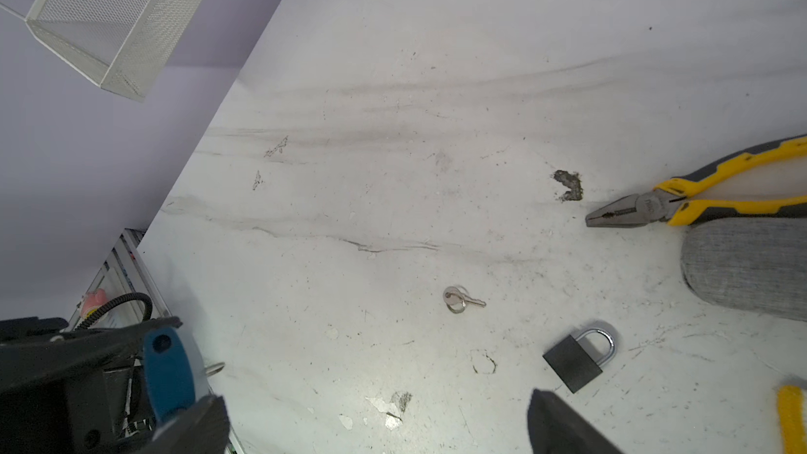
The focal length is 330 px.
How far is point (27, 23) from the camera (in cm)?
37.6
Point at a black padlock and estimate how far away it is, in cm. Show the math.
Location: (569, 360)
Edges: (557, 374), (610, 334)
Size in pixels = sqrt((610 - 557)**2 + (374 - 334)**2) = 66 px
Actual size ~ 5.2 cm
Distance = focal length * actual size / size in pixels = 330 * 5.2 / 66 = 26.0 cm
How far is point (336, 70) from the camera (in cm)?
45.8
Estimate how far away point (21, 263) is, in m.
0.536
